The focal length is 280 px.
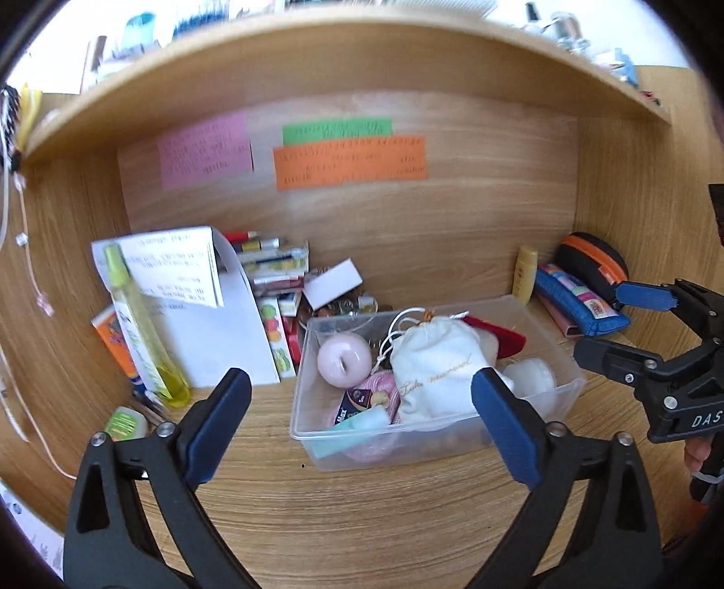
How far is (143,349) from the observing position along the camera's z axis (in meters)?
0.240

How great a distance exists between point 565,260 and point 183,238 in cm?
54.0

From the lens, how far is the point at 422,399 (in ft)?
0.731

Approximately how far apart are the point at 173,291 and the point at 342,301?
0.683ft

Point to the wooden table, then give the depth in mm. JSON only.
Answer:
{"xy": [363, 513], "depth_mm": 180}

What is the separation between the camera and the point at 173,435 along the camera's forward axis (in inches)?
2.38

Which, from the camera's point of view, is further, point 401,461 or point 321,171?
point 321,171

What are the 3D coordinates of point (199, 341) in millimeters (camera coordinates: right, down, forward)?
(-199, 60, 295)

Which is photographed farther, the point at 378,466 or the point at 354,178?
the point at 354,178

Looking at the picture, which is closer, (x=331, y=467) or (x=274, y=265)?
(x=331, y=467)

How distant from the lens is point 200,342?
0.295 meters

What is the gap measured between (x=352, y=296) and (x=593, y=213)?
0.459 meters

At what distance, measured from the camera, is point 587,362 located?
111 millimetres

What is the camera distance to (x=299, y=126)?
0.313m

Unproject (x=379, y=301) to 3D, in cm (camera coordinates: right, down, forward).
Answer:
(2.8, 1.5, 44.4)

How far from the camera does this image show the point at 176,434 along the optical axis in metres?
0.062

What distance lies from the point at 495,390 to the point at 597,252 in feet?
1.343

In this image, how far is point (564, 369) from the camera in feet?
0.689
